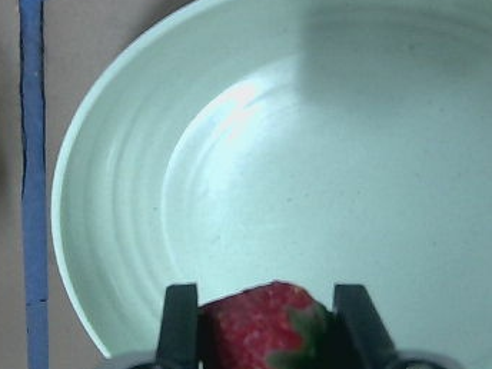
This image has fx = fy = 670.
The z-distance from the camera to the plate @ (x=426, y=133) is 194 mm.
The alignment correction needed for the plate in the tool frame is 47 mm to the right and 38 mm up.
